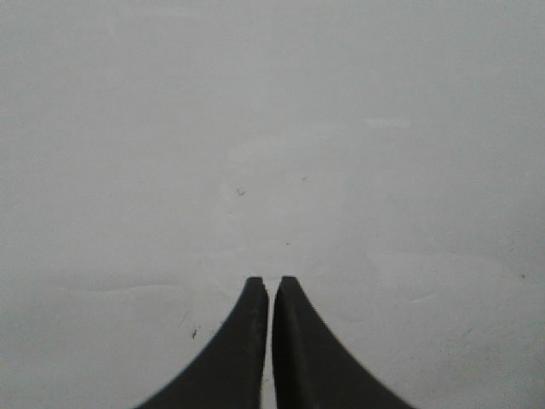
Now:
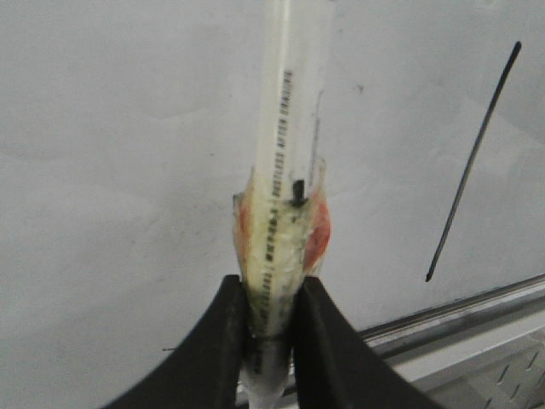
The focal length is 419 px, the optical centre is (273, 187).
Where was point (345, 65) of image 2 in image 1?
[512, 264]
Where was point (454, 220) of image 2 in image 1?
out of view
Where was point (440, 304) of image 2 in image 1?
out of view
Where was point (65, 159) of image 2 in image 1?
[363, 322]
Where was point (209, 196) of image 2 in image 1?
[427, 339]
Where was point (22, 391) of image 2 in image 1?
out of view
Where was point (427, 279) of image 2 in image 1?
out of view
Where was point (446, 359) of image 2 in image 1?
out of view
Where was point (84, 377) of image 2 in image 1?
out of view
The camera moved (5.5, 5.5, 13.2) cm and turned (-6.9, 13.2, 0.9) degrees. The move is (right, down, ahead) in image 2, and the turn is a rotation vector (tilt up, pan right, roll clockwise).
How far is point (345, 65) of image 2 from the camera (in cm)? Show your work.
Same point in image 1: (512, 264)
Lens distortion: small
Without the rotation = (512, 264) rotated by (6.9, -13.2, -0.9) degrees = (396, 205)
Shift in y = 205 - 65 = 140 px
Pixels from centre = 205 - 187 = 18 px
Depth = (focal length × move down - pixels from centre × move ahead) / shift = (419 × 5.5 - 18 × 13.2) / 140 = (2304.5 - 237.6) / 140 = 2066.9 / 140 = 14.8 cm
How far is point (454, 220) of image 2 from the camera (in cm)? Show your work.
Same point in image 1: out of view, so can't triangulate
Estimated depth ≈ 21.8 cm
